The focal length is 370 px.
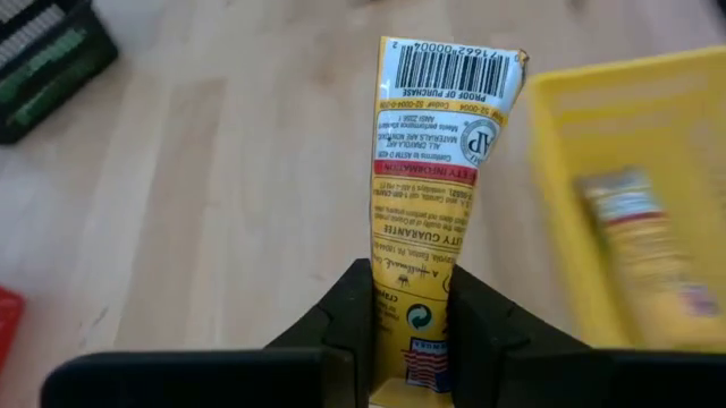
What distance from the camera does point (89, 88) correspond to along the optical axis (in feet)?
1.072

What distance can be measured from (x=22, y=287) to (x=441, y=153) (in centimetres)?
32.2

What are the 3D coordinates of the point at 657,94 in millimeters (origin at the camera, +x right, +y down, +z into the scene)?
(156, -62, 195)

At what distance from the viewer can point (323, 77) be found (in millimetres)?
291

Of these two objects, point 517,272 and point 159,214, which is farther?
point 159,214

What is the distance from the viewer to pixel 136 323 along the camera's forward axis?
234 mm

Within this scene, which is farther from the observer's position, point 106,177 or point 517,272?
point 106,177

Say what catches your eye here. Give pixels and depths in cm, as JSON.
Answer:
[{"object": "yellow packet", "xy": [441, 170], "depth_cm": 8.0}]

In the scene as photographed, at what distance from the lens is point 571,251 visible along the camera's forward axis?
0.178 metres

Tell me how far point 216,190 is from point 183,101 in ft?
0.318

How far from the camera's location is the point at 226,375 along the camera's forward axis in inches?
1.43

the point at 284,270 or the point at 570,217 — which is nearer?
the point at 570,217

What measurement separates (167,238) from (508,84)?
0.248 m

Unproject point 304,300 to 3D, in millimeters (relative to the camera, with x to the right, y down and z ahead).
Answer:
(-37, 56, 224)

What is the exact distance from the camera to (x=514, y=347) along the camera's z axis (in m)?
0.060

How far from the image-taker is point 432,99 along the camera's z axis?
0.080m

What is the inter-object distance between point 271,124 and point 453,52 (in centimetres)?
22.2

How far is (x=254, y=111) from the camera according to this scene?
287 mm
